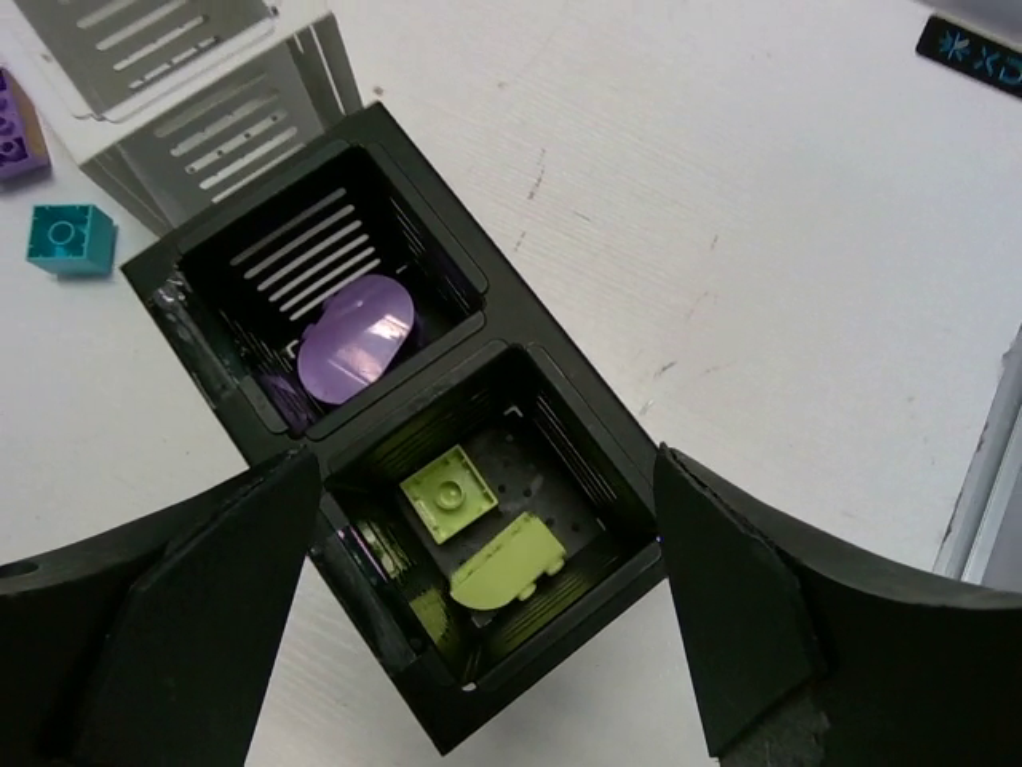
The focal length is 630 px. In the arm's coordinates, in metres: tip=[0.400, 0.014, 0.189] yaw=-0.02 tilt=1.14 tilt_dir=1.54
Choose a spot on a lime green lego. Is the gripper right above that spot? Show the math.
Lime green lego: at (449, 494)
Going straight down, the gripper lands at: (490, 506)
Offset right in the image ~ -0.019 m
Offset up in the image ~ 0.006 m
Image right, in the arm's axes = (cos(yaw), sin(yaw)) = (cos(-0.02), sin(-0.02)) = (1.000, -0.020)
Image up, in the arm's axes = (-sin(yaw), cos(yaw)) = (0.020, 1.000)
Move = offset right * image right + offset up * image up = -0.019 * (1.000, -0.020) + 0.006 * (0.020, 1.000) = (-0.019, 0.006) m
Goal = tip + move = (0.400, 0.014) + (-0.019, 0.006) = (0.381, 0.020) m
Distance to move = sqrt((-0.019)**2 + 0.006**2) = 0.01992 m
Lined up (within 0.02 m)? 0.01992 < 0.02, so yes
